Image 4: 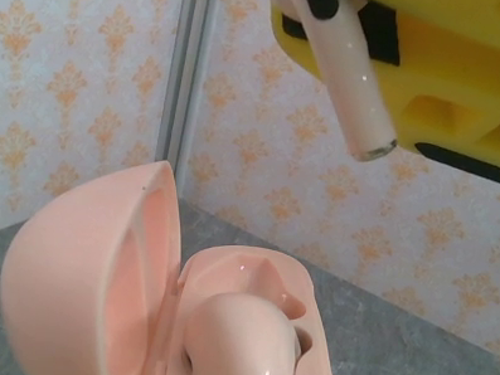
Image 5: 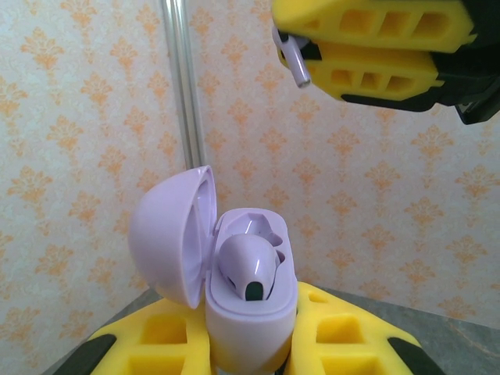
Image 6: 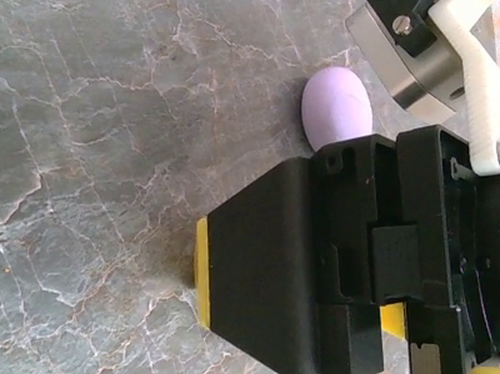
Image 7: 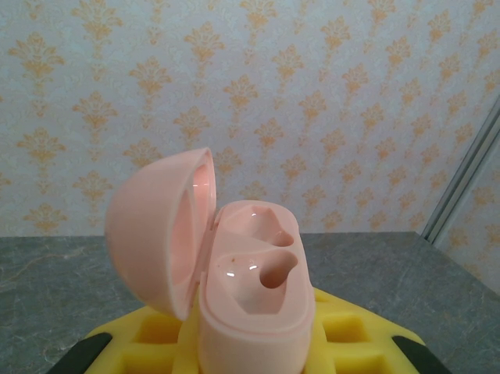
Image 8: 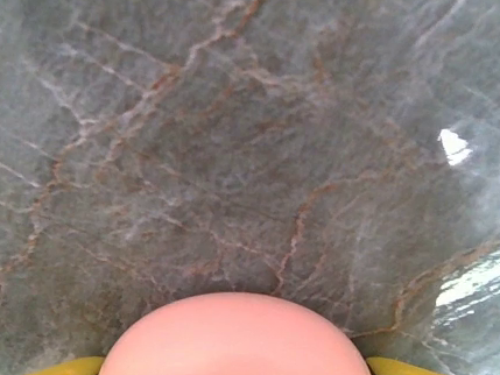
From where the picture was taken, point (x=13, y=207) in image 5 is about 42 cm away.
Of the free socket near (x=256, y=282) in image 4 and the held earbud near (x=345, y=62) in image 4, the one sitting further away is the free socket.
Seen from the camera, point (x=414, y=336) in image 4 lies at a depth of 57 cm.
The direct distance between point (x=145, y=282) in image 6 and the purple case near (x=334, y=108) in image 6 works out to 13 cm.
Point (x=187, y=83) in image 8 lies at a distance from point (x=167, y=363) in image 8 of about 4 cm.
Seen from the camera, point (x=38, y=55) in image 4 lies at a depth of 52 cm.
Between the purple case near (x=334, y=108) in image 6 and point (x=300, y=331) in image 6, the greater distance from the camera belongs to the purple case near (x=334, y=108) in image 6.
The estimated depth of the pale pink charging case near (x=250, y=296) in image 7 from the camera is 6 cm.
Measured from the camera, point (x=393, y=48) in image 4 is 7 cm away.
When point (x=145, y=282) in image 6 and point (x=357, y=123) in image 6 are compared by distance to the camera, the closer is point (x=145, y=282) in image 6.
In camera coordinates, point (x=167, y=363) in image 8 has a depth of 7 cm.
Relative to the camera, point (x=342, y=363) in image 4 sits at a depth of 49 cm.
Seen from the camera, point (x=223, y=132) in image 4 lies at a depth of 75 cm.
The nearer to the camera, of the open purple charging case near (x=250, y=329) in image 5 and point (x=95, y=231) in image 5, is the open purple charging case near (x=250, y=329) in image 5.
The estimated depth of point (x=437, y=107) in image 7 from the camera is 66 cm.
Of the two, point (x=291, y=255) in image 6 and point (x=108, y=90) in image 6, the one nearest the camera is point (x=291, y=255) in image 6.
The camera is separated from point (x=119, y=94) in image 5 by 55 cm.
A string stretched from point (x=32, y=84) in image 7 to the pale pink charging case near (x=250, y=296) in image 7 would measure 48 cm.
